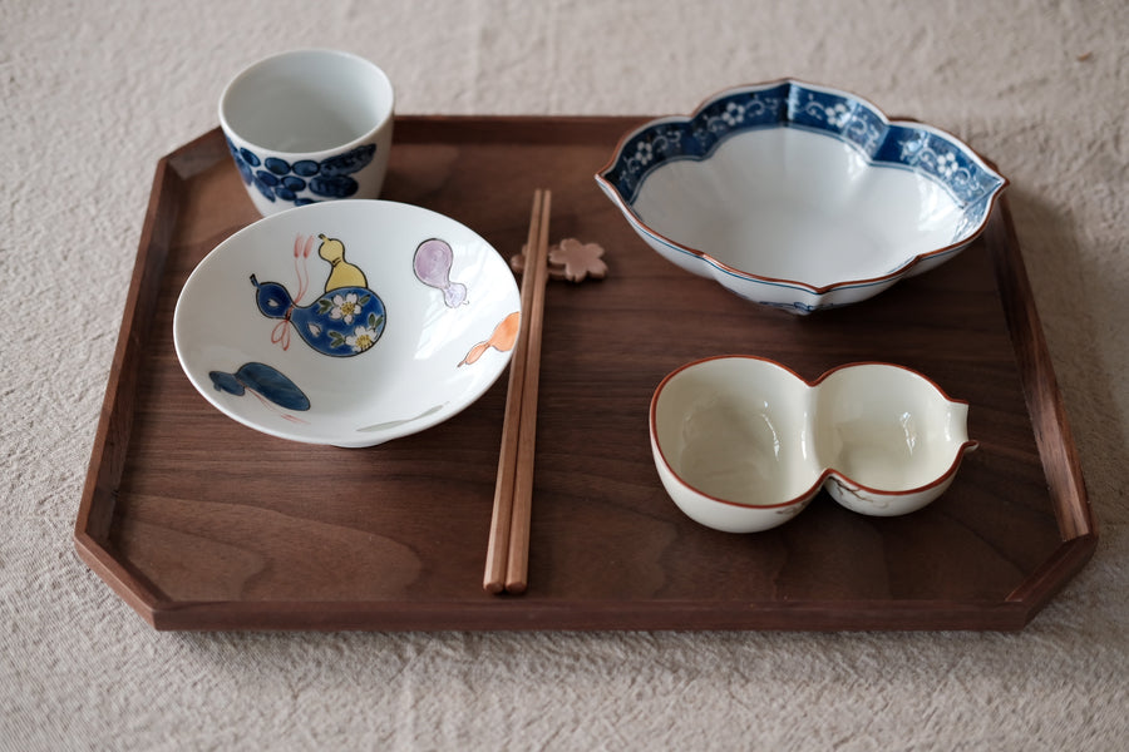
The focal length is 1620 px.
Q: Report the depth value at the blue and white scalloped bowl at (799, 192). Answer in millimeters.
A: 751 mm
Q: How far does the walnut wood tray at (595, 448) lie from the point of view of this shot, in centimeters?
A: 66.3 cm
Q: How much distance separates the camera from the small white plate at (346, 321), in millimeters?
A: 692 mm
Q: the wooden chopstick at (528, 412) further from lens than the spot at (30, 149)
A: nope
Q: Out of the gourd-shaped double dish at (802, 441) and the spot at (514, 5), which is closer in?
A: the gourd-shaped double dish at (802, 441)
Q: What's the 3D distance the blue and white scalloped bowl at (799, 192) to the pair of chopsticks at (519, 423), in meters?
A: 0.187 m
